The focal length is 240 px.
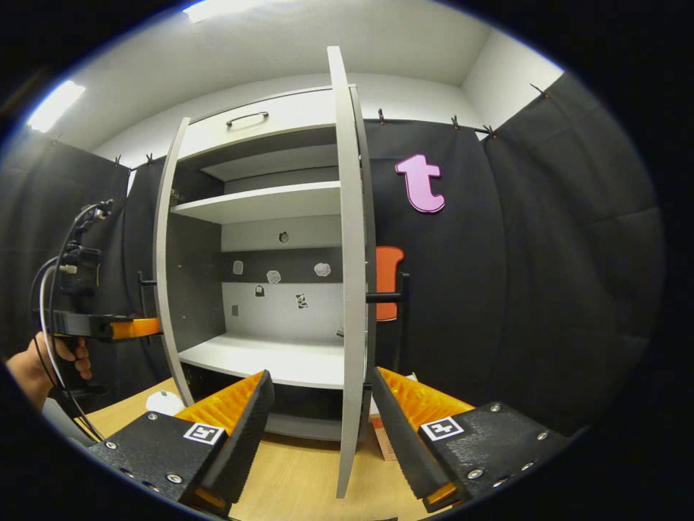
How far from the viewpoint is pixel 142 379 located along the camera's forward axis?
24.29 inches

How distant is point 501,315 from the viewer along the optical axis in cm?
71.2

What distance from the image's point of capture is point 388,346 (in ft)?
2.564

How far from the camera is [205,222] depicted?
0.609 m

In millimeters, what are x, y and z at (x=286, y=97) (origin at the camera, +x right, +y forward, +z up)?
(-131, 424, 464)

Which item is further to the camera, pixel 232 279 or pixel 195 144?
pixel 232 279

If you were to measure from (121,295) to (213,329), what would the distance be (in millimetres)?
463

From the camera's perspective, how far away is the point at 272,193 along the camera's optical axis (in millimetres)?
398

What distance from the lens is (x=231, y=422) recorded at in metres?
0.071

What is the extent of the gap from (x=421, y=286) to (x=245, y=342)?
0.628 m

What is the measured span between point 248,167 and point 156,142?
1200 mm

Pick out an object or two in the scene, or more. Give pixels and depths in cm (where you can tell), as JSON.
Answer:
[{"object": "wooden floor", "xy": [288, 477]}, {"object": "shoe cabinet", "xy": [266, 116], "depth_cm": 41.6}]

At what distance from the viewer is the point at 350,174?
0.151 m

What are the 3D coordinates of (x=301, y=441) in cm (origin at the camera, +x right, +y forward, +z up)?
(-10.0, 42.4, -54.3)

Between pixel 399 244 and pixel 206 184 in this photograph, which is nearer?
pixel 206 184

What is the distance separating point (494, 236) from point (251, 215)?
839 millimetres

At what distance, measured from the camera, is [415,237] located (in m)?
0.792
